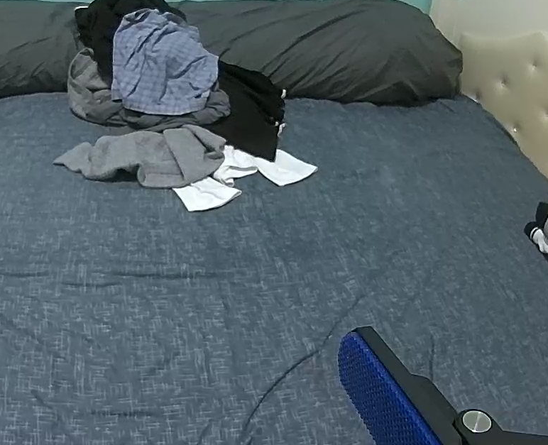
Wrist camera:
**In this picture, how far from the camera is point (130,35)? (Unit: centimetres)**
83.5 centimetres

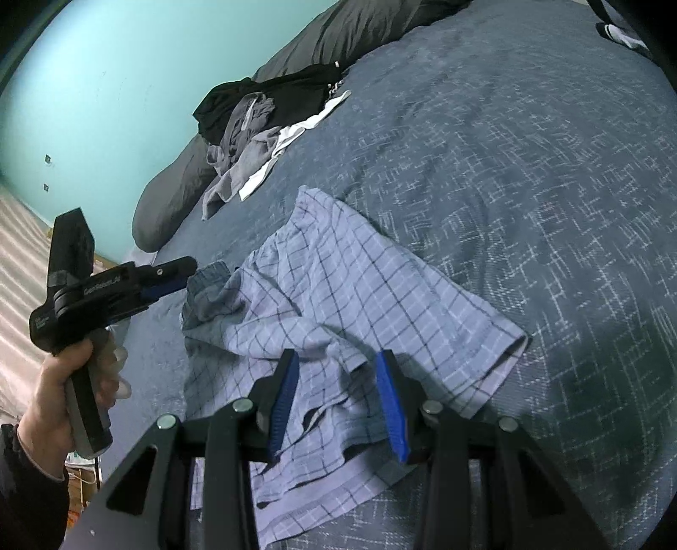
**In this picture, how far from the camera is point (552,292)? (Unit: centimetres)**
8.9 centimetres

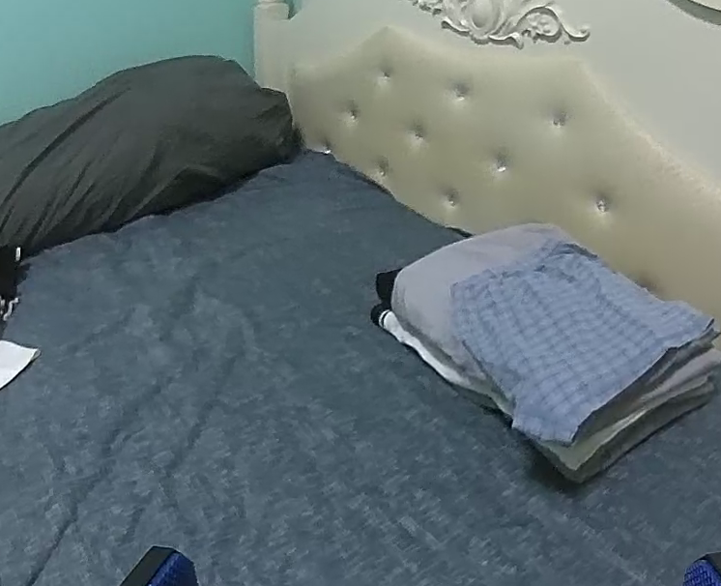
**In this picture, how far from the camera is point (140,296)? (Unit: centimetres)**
89.0 centimetres

